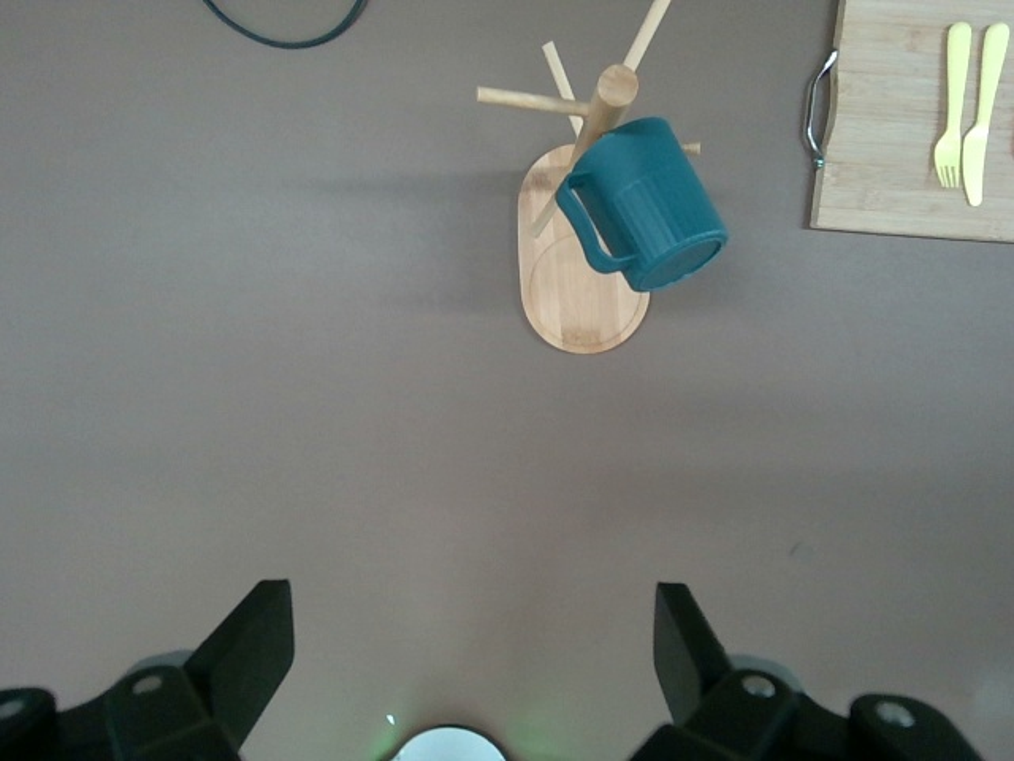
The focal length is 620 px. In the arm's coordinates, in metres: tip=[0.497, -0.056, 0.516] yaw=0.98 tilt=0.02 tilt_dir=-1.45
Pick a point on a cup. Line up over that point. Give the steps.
Cup: pixel (636, 194)
Going straight down, the gripper lands at: (510, 395)
Error right in the picture: about 0.092 m
Error up in the picture: about 0.166 m
Picture right, in the arm's axes = (cos(yaw), sin(yaw)) = (cos(0.98), sin(0.98)) = (0.557, 0.830)
Picture up, in the arm's axes = (-sin(yaw), cos(yaw)) = (-0.830, 0.557)
Move = error right * picture right + error up * picture up = 0.092 * (0.557, 0.830) + 0.166 * (-0.830, 0.557) = (-0.087, 0.169) m
Target = tip + move = (0.497, -0.056) + (-0.087, 0.169) = (0.410, 0.113) m
Distance to move = sqrt((-0.087)^2 + 0.169^2) = 0.190 m
Lined up before moving (within 0.02 m)? 0.190 >= 0.02, so no
